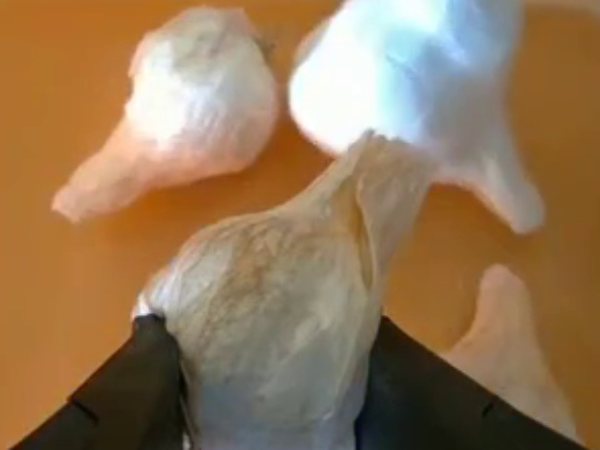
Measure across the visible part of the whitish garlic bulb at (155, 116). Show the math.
Physical size ≈ 3.5 cm
Edge pixels: (135, 53), (176, 183)
Size in pixels = sqrt((176 - 135)^2 + (183 - 53)^2) = 136 px
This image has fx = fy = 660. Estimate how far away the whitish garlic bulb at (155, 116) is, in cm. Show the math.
Depth = focal length * physical size / size in pixels = 660 * 3.5 / 136 = 17.0 cm
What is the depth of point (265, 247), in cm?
9.5
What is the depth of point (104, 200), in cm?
18.1
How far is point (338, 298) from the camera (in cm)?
9.1
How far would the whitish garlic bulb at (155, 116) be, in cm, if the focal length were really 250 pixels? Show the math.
Depth = focal length * physical size / size in pixels = 250 * 3.5 / 136 = 6.4 cm
